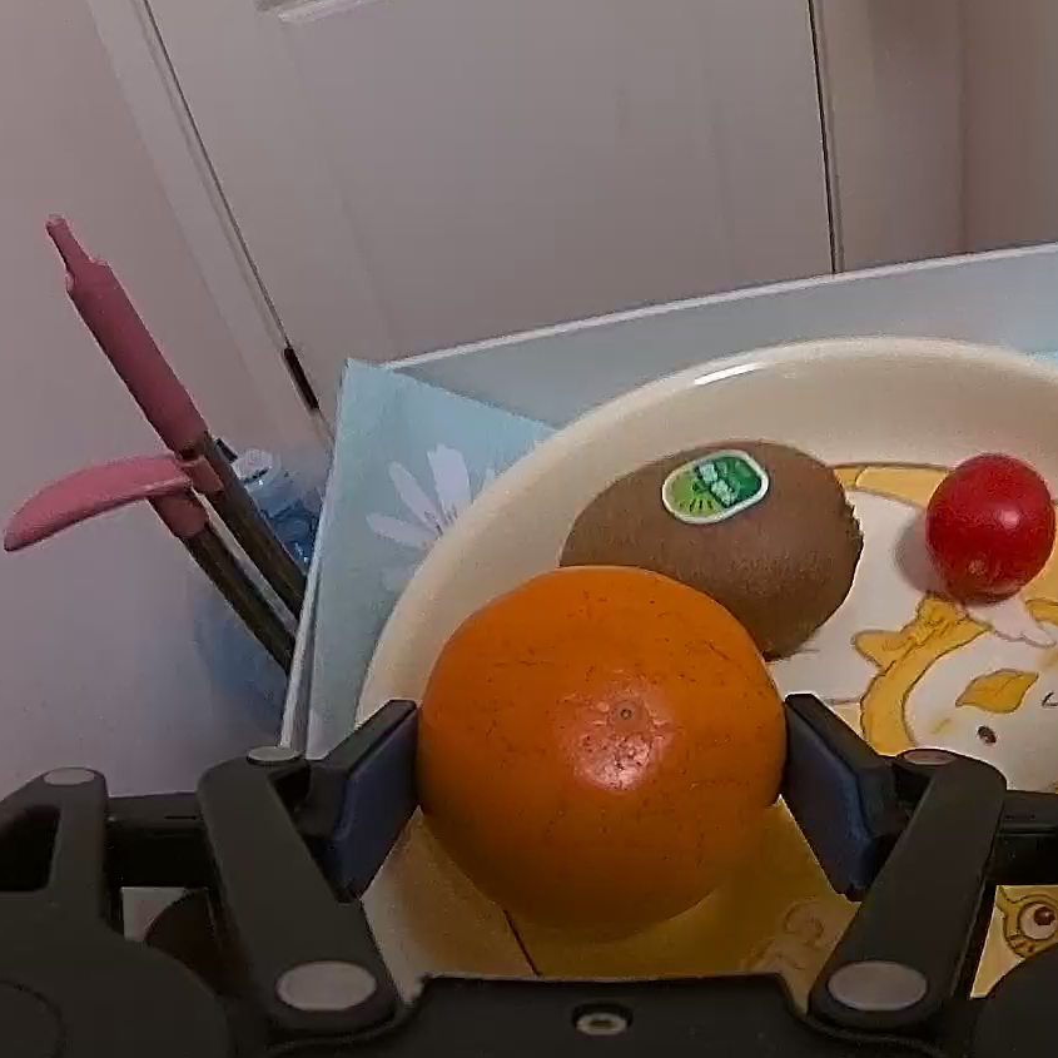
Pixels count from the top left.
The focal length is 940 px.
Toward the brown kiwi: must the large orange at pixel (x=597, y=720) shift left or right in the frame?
right
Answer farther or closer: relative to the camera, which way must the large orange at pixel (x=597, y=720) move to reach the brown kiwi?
farther
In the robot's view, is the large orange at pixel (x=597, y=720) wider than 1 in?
yep
